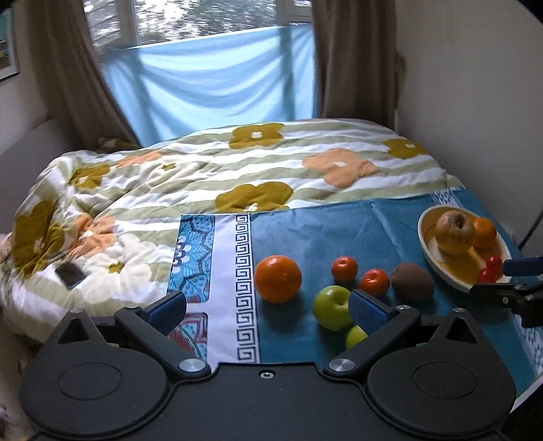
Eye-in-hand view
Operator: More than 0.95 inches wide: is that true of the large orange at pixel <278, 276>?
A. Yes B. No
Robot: A
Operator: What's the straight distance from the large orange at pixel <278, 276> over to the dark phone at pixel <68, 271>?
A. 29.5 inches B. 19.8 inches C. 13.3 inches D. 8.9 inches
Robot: A
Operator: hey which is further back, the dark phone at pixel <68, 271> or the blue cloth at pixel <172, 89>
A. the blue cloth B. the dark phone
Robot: A
